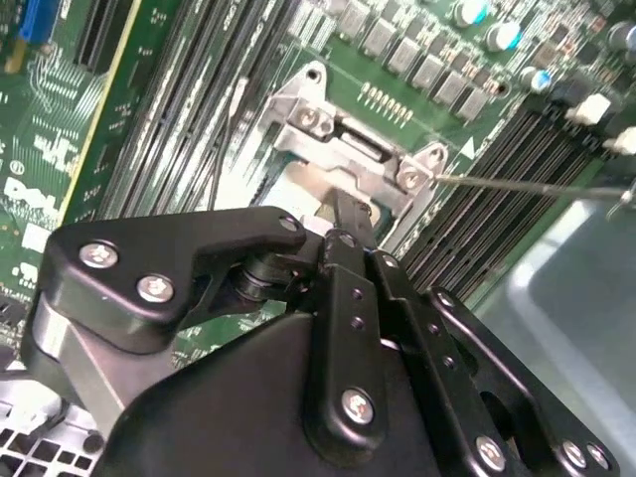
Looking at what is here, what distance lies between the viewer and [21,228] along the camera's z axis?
0.165 m

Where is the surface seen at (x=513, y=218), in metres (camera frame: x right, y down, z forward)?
(0.084, -0.008, 0.168)

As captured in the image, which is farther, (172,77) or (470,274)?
(470,274)

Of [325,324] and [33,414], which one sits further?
[33,414]

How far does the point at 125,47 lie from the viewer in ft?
0.351

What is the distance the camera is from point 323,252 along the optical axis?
4.52 inches

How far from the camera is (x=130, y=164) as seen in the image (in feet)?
0.498

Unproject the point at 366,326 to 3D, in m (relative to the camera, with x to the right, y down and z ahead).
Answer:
(0.011, 0.019, 0.084)

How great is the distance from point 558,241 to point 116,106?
0.180 meters

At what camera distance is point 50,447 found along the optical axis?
231 millimetres

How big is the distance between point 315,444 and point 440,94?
124mm

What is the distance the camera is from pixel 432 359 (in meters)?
0.083

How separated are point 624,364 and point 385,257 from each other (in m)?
0.084

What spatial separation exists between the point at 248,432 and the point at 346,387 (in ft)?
0.056

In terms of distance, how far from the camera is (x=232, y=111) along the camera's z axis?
0.477 feet

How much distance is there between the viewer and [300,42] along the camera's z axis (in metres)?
0.137

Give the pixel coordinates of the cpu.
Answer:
(299,185)

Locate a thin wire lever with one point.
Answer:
(517, 183)

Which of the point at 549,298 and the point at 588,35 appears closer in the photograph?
the point at 588,35
